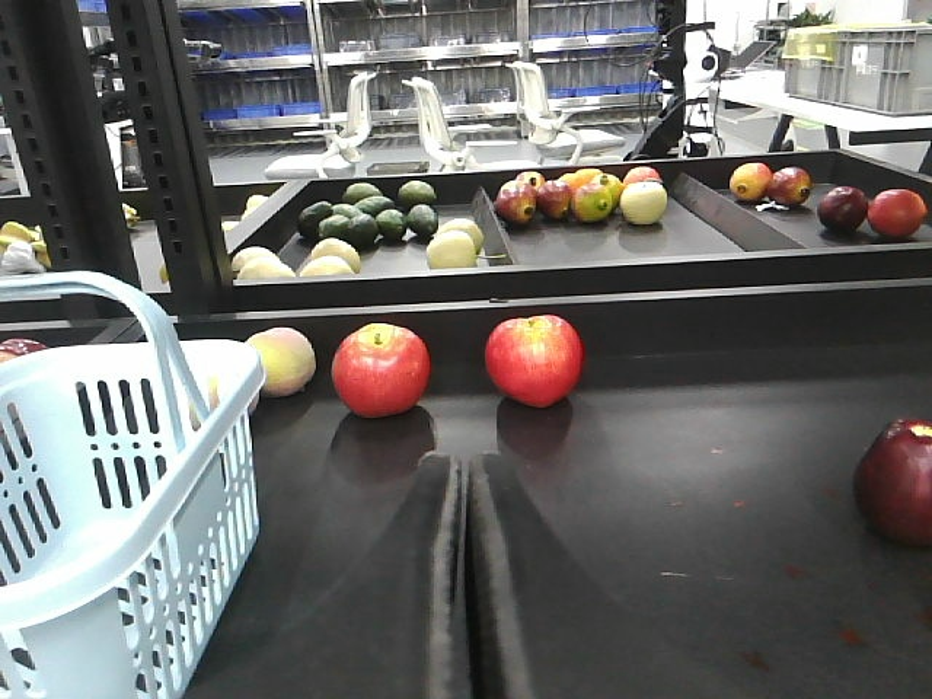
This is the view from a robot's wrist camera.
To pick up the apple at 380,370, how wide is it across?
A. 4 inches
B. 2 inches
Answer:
A
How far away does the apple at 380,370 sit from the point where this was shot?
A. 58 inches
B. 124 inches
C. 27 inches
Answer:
C
